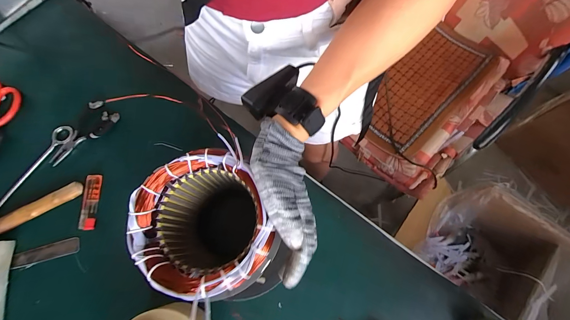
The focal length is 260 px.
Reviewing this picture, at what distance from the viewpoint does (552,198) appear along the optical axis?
1153 mm

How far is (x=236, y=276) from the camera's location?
240 millimetres

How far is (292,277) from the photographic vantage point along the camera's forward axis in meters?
0.262

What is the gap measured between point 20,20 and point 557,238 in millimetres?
1353

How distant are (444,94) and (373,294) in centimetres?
55.4

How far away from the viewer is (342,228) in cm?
42.0

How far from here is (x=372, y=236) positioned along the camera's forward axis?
0.411 metres

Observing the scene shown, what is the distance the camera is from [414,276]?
0.397 metres

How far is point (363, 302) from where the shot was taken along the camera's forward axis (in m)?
0.391

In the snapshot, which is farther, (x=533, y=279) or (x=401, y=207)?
(x=401, y=207)

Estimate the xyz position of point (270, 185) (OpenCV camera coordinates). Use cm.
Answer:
(-1.4, 2.4, 24.2)

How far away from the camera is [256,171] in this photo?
25.2 centimetres

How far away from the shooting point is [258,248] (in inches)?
9.68

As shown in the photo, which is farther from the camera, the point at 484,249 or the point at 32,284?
the point at 484,249

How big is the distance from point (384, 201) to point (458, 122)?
1.793ft

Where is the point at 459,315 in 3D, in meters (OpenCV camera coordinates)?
(0.249, 0.222, 0.377)

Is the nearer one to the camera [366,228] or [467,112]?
[366,228]

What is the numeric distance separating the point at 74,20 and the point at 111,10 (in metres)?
0.883

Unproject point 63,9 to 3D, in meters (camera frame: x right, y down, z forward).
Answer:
(-0.449, -0.306, 0.537)

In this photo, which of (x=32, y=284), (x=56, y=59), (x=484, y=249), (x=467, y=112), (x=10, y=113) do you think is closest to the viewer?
(x=32, y=284)

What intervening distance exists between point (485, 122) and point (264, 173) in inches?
28.56

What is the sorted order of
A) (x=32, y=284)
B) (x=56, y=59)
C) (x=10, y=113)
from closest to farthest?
(x=32, y=284) → (x=10, y=113) → (x=56, y=59)

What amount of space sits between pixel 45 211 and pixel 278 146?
399 millimetres
